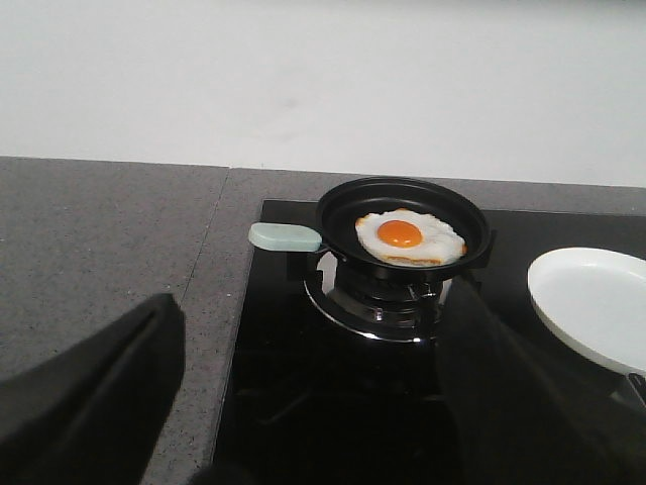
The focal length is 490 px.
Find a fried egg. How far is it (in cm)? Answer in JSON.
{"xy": [402, 236], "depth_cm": 46.5}
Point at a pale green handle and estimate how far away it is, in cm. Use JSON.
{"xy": [267, 236], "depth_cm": 38.7}
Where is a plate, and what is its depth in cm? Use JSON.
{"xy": [586, 290], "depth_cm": 52.4}
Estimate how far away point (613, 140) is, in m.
0.729
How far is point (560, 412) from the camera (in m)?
0.075
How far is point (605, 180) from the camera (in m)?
0.764
